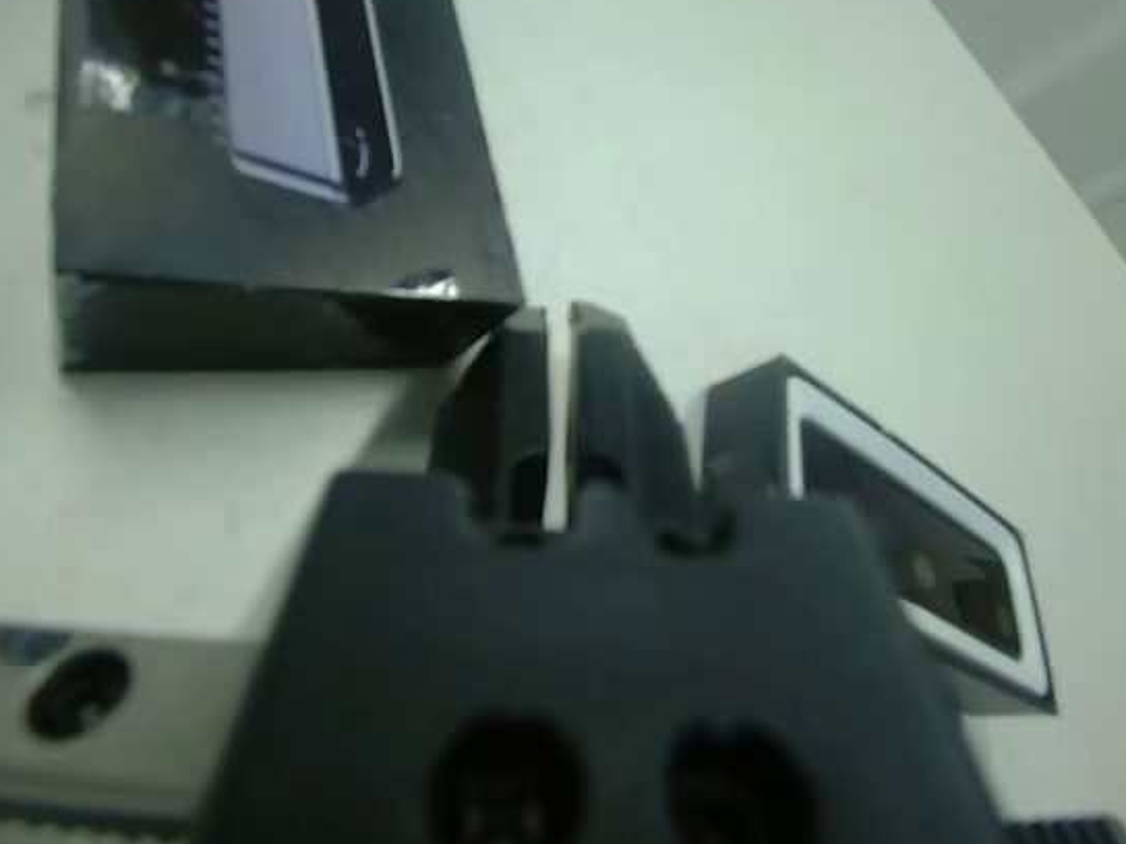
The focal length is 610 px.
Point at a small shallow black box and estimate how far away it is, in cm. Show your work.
Pixel: (278, 197)
Edges: (58, 121), (481, 121)
Span in the image = 481 - 58 = 423 px
Real span: about 5.7 cm
Depth = focal length * real span / span in the image = 610 * 5.7 / 423 = 8.2 cm
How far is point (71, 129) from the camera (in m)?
0.068
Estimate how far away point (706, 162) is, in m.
0.187
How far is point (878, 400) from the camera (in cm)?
19.7
